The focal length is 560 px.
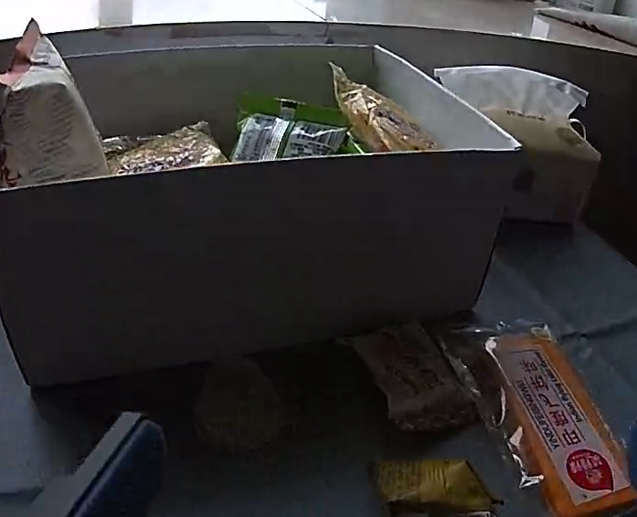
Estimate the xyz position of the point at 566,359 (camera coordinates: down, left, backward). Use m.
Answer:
(0.063, -0.149, -0.315)

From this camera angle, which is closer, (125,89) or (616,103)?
(125,89)

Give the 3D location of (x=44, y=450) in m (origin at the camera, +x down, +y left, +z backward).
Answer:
(0.095, 0.141, -0.248)

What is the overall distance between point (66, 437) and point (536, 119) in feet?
1.401

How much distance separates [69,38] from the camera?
0.403 m

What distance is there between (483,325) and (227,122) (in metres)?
0.251

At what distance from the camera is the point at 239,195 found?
25.5 centimetres

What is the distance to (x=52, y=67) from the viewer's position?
0.255m

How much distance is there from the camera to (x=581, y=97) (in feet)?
1.326

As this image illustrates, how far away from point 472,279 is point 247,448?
0.177 metres

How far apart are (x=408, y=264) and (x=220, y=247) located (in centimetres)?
11.1

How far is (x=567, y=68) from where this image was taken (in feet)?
1.926

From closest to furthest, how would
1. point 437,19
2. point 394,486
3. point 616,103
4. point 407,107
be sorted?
point 394,486 → point 407,107 → point 437,19 → point 616,103

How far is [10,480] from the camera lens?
23.0cm

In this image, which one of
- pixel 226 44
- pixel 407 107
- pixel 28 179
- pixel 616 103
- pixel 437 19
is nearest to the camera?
pixel 28 179

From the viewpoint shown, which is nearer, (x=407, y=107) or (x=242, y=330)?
(x=242, y=330)

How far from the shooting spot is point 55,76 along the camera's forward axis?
249mm

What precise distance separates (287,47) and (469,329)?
0.845 ft

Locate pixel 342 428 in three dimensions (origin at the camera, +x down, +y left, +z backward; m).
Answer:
(0.087, -0.011, -0.279)

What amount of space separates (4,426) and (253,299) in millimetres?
154

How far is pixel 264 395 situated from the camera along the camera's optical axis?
29.3 centimetres

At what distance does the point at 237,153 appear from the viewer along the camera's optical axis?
1.181ft
